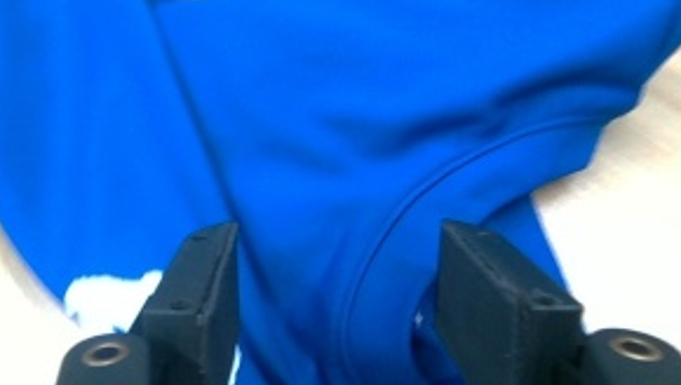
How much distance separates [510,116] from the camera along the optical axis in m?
0.137

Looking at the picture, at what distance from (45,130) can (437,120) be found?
0.107 m

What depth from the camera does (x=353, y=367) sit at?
0.101 m

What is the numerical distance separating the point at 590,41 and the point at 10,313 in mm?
167

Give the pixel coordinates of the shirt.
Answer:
[360,85]

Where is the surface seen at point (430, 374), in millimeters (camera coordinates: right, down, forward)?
(18, 36, 101)

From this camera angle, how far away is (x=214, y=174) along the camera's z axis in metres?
0.132

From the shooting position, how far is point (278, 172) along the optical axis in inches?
5.35

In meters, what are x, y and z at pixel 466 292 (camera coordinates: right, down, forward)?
(0.020, 0.016, 0.085)

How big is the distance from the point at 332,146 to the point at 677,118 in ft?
0.365

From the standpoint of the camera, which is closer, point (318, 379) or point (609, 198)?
point (318, 379)

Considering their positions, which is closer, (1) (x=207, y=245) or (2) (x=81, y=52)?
(1) (x=207, y=245)

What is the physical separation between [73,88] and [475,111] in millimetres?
112

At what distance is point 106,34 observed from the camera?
15.3cm

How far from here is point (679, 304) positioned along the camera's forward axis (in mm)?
138

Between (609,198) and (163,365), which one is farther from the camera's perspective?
(609,198)

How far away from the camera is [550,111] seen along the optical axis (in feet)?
0.453

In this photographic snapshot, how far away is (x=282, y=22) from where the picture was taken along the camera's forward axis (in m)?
0.155
